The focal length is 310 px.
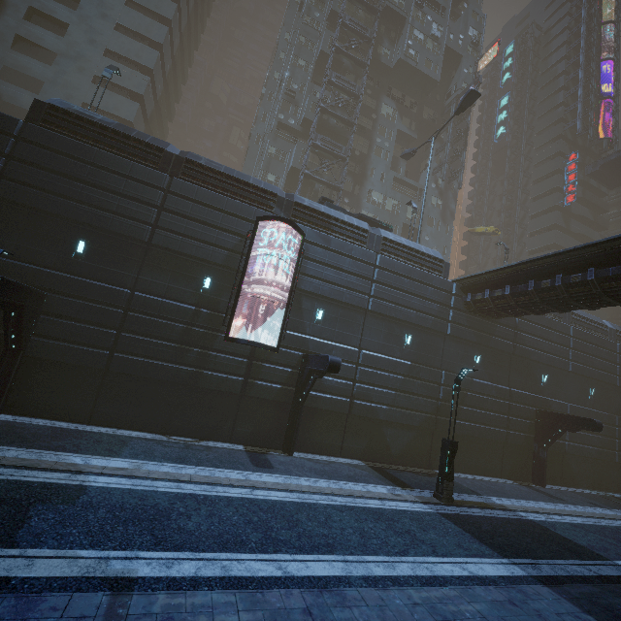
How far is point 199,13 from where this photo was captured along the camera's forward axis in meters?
39.3

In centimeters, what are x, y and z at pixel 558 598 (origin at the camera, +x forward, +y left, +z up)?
(758, -605, -702)

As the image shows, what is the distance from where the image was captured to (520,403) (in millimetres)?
21719

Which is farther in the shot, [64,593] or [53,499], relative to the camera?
[53,499]

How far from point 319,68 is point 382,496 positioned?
4381 centimetres

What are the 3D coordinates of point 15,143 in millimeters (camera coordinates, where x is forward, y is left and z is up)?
(13320, 12675, 7180)

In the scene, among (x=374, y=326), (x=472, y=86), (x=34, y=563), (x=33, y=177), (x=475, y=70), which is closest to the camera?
(x=34, y=563)

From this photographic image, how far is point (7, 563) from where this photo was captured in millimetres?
5070

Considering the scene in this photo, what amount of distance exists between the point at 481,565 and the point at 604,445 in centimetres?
2439

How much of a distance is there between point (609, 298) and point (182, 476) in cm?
1906

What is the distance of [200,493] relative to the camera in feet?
29.6

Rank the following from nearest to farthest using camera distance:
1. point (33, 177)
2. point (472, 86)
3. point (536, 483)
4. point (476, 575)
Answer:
point (476, 575)
point (33, 177)
point (536, 483)
point (472, 86)

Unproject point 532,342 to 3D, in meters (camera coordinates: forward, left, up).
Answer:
(22.73, -16.23, -2.31)

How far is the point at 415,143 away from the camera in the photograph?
44781mm

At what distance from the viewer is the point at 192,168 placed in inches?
631

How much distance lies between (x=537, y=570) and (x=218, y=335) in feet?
46.0

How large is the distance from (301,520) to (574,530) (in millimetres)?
12642

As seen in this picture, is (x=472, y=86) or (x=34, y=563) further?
(x=472, y=86)

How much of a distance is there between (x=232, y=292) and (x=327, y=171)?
23.3 metres

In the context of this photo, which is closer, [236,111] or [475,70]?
[475,70]

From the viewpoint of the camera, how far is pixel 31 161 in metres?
13.3

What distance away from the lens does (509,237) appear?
165ft

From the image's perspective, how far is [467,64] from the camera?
40.8m
